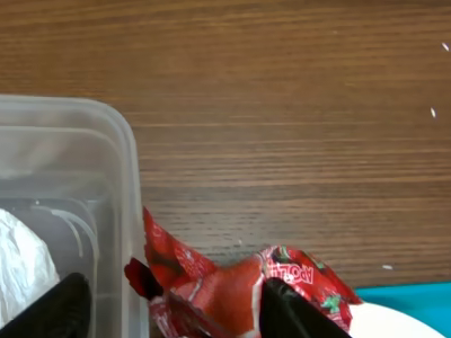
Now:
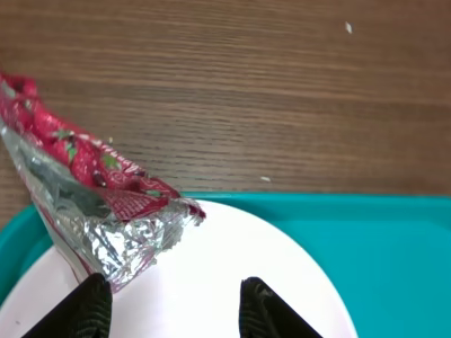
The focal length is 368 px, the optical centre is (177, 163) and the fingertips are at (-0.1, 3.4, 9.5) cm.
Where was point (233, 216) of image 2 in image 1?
[378, 313]
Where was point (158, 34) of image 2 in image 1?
[265, 135]
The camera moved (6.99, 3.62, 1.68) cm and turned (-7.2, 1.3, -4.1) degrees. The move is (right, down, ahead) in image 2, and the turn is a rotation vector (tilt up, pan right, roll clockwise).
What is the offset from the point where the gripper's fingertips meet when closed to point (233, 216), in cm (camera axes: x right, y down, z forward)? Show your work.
Match in image 1: (378, 313)
Lens distortion: small
Without the rotation = (378, 313) rotated by (7.2, -1.3, 4.1) degrees = (350, 273)
Parallax in x = 350 − 233 = 117 px
Pixels from centre = 350 − 177 = 173 px
Depth = (focal length × move right − pixels from centre × move ahead) ÷ parallax = (368 × 6.99 − 173 × 1.68) ÷ 117 = (2572.32 − 290.64) ÷ 117 = 2281.68 ÷ 117 = 19.5 cm
Right of the camera = (x − centre x) × depth ÷ focal length = (233 − 177) × 19.5 ÷ 368 = 3.0 cm
Down from the camera = (y − centre y) × depth ÷ focal length = (216 − 163) × 19.5 ÷ 368 = 2.8 cm
Offset = (right, down, depth) − fingertips = (3.0, 2.8, 19.5) − (-0.1, 3.4, 9.5) = (3.1, -0.6, 10.0) cm
Between the fingers? no
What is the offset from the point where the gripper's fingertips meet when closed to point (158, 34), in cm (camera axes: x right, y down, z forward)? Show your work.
Match in image 1: (265, 135)
Lens distortion: small
Without the rotation = (265, 135) rotated by (7.2, -1.3, 4.1) degrees = (261, 94)
Parallax in x = 261 − 158 = 103 px
Pixels from centre = 261 − 177 = 84 px
Depth = (focal length × move right − pixels from centre × move ahead) ÷ parallax = (368 × 6.99 − 84 × 1.68) ÷ 103 = (2572.32 − 141.12) ÷ 103 = 2431.2 ÷ 103 = 23.6 cm
Right of the camera = (x − centre x) × depth ÷ focal length = (158 − 177) × 23.6 ÷ 368 = -1.2 cm
Down from the camera = (y − centre y) × depth ÷ focal length = (34 − 163) × 23.6 ÷ 368 = -8.3 cm
Offset = (right, down, depth) − fingertips = (-1.2, -8.3, 23.6) − (-0.1, 3.4, 9.5) = (-1.1, -11.7, 14.1) cm
Between the fingers? no
